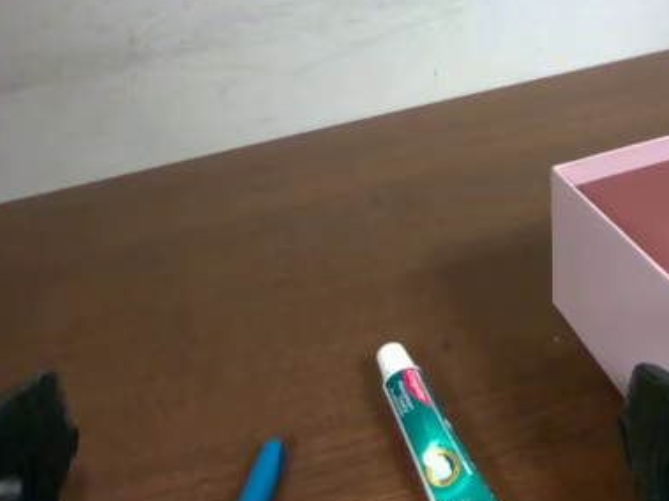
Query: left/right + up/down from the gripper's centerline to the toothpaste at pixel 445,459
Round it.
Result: right: 4 cm, down: 14 cm
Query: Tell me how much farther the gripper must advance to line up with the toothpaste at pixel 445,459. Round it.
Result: ~10 cm
